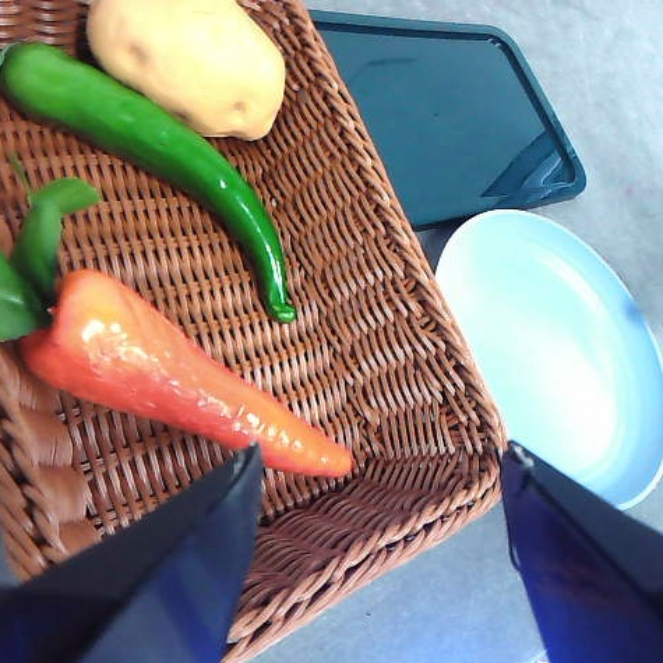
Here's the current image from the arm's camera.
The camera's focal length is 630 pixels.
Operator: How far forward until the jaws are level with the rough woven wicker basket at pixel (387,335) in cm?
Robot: Approximately 17.3 centimetres.
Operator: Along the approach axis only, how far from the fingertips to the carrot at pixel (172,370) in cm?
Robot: Approximately 9.2 centimetres.
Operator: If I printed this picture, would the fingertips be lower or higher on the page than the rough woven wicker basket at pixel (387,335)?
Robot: Lower.
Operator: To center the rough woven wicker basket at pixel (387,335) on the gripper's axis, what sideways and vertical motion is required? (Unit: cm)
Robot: Right: 0.2 centimetres, down: 3.6 centimetres.
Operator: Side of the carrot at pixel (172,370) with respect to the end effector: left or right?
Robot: Left.
